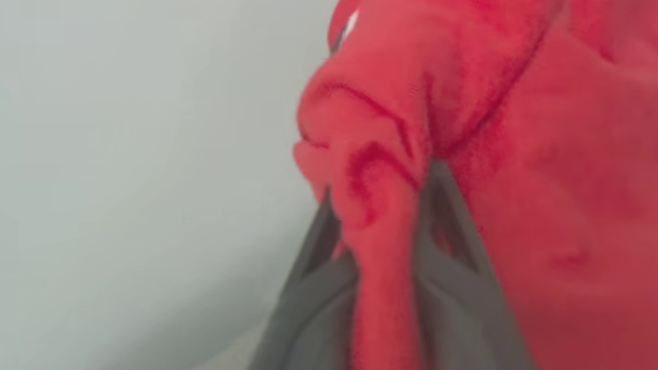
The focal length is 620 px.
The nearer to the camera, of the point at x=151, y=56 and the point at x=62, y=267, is the point at x=151, y=56.
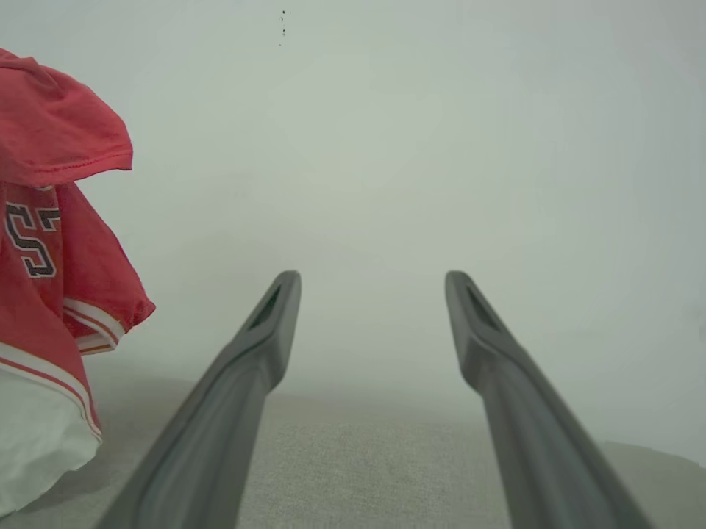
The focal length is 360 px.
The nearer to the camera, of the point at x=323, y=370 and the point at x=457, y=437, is the point at x=457, y=437.
